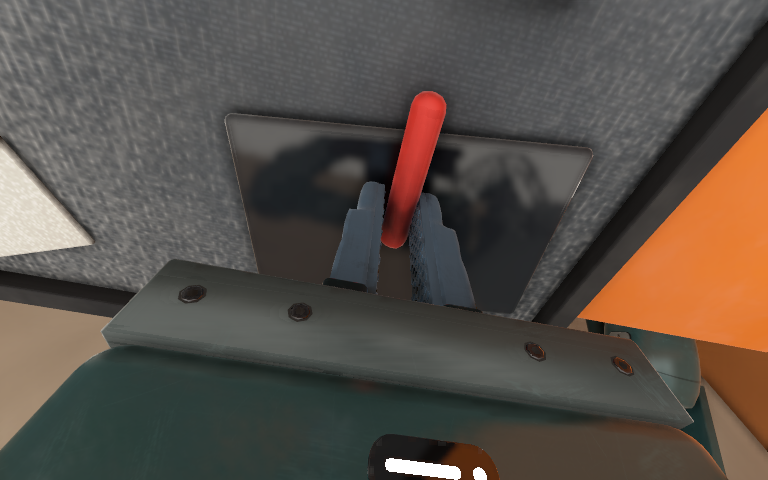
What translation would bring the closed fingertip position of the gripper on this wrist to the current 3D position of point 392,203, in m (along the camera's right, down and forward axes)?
(-0.003, 0.001, -0.013)

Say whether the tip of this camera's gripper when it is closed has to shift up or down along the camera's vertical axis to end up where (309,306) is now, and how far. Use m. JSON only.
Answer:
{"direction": "down", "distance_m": 0.032}

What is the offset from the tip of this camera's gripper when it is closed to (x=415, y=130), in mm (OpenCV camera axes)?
(6, -25, -34)

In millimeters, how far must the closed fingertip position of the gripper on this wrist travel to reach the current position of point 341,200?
32

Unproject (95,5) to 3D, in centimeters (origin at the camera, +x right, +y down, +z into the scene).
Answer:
(-11.9, -9.7, 12.2)

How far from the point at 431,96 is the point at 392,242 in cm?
6.8

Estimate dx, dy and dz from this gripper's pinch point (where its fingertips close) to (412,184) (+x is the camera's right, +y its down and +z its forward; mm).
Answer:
(6, -6, -22)

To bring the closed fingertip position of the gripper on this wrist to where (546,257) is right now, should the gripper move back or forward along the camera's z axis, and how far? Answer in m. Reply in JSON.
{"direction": "forward", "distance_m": 0.038}

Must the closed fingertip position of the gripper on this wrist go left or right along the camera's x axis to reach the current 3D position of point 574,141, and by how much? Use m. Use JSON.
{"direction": "right", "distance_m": 0.087}

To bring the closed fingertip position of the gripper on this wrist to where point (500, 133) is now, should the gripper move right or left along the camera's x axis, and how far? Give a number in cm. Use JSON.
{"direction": "right", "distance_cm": 5.1}

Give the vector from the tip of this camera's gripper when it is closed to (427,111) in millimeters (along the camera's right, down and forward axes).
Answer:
(10, -31, -39)

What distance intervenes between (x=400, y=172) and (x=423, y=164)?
0.035ft

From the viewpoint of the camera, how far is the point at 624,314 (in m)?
0.24

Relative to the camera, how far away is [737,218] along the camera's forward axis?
0.616ft

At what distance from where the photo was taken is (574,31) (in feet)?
0.40

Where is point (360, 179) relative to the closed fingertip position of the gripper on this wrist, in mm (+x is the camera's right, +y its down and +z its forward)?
(-19, -14, 3)

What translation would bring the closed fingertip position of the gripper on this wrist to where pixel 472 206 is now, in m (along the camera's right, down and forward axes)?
(0.041, 0.000, 0.009)

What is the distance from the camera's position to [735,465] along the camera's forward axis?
0.77m

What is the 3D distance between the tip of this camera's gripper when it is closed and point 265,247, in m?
0.09
